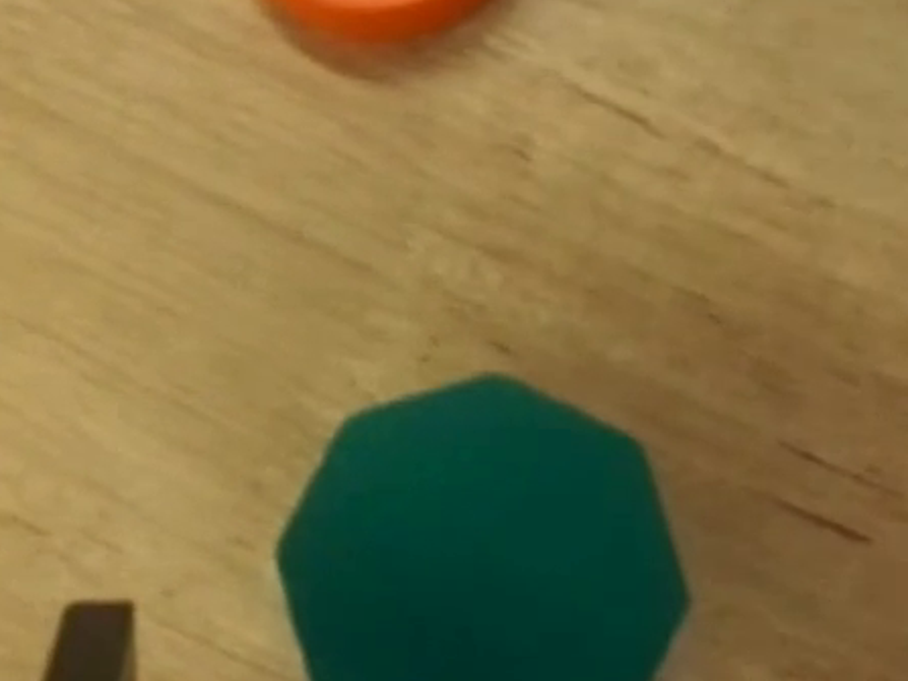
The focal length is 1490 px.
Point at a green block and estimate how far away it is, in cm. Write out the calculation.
Pixel: (484, 578)
Opposite edges: (296, 632), (669, 525)
Size in pixels = √((669 - 296)² + (632 - 525)²) = 388 px
Physical size ≈ 3.7 cm
Depth = focal length · physical size / size in pixels = 1490 · 3.7 / 388 = 14.2 cm
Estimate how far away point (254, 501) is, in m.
0.183
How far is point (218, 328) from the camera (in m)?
0.185
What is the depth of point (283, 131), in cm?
18.4
